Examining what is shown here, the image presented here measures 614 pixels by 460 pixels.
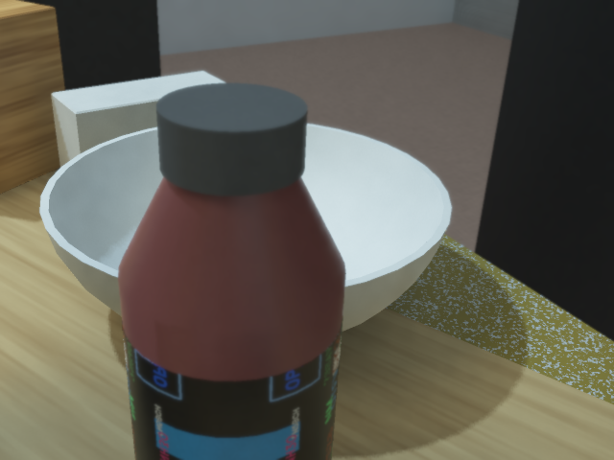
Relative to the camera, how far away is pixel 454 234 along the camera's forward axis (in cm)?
171.9

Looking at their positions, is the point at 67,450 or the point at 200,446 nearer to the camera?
the point at 200,446

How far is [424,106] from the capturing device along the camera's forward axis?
256.1cm

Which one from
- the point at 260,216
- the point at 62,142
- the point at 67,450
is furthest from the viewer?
the point at 62,142

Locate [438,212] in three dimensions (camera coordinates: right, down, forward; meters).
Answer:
(0.051, -0.007, 0.278)

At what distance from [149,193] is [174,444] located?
190 millimetres

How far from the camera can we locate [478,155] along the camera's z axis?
7.121ft

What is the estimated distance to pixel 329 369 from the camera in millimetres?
160

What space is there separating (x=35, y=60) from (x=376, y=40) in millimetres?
3173

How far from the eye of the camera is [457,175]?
202.9 centimetres

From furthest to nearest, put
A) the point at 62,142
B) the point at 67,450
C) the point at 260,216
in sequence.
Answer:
the point at 62,142
the point at 67,450
the point at 260,216

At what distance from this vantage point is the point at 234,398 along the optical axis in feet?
0.482

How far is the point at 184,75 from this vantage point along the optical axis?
1.332ft

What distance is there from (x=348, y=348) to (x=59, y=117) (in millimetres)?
200

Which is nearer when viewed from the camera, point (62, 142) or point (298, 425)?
point (298, 425)

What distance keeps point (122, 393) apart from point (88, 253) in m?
0.063

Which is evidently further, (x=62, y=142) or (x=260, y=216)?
(x=62, y=142)

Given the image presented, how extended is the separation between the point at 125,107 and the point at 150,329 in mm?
236

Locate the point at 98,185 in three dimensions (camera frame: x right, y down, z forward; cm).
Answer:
(-9.0, -1.9, 30.8)

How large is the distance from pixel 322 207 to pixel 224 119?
0.677 ft

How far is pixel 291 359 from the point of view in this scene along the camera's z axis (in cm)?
14.7

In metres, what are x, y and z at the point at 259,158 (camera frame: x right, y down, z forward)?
(-0.009, -0.013, 0.134)

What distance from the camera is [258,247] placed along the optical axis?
140 mm
